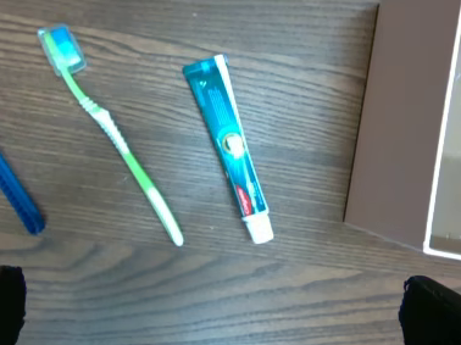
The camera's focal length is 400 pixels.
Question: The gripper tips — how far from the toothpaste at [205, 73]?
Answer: About 22.7 cm

